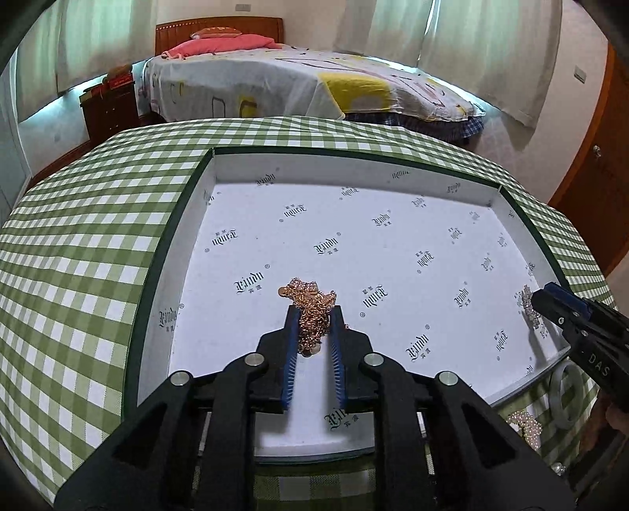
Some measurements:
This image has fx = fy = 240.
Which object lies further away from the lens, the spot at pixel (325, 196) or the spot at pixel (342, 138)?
spot at pixel (342, 138)
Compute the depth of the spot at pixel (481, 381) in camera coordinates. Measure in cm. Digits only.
11.4
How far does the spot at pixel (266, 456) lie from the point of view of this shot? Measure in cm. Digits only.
8.0
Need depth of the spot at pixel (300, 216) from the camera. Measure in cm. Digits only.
18.6
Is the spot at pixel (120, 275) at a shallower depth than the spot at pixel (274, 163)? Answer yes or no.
yes
